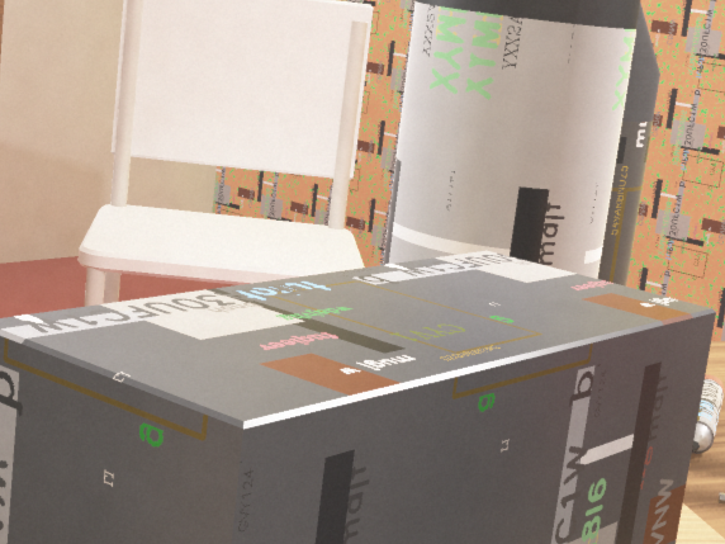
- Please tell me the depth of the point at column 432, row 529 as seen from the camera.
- Roughly 274 millimetres from the viewpoint.
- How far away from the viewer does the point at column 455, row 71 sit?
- It's roughly 502 millimetres from the lens.
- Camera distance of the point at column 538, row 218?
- Maybe 505 millimetres.
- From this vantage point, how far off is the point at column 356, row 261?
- Approximately 2426 millimetres.
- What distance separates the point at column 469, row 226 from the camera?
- Looks like 506 millimetres.
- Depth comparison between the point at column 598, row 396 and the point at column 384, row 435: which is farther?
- The point at column 598, row 396 is the more distant one.
